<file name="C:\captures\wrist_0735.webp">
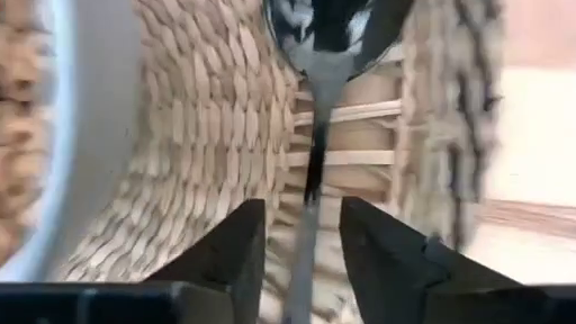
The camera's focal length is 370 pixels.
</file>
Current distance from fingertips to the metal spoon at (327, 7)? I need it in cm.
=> My estimate: 6.1 centimeters.
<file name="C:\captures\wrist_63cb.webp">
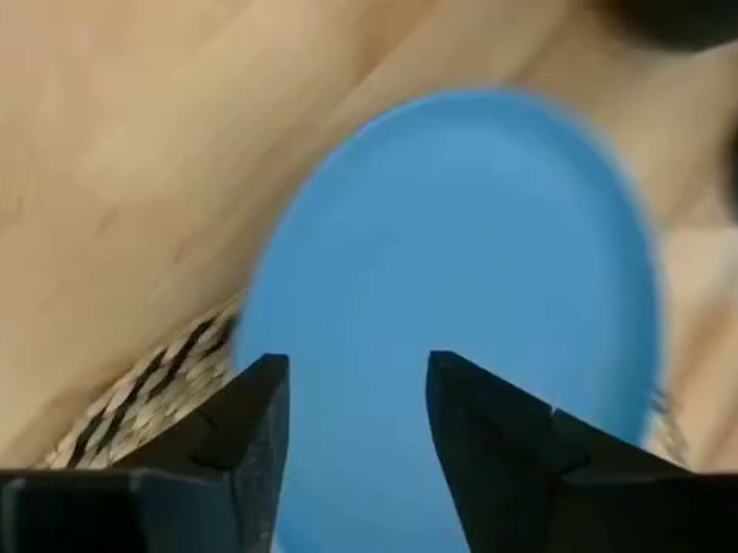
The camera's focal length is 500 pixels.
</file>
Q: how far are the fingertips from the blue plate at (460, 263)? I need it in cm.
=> About 10.9 centimeters.
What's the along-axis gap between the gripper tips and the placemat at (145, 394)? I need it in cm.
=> Roughly 4.7 centimeters.
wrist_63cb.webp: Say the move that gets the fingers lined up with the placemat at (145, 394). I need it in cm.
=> Move 6.8 centimeters to the left and 3.9 centimeters down.
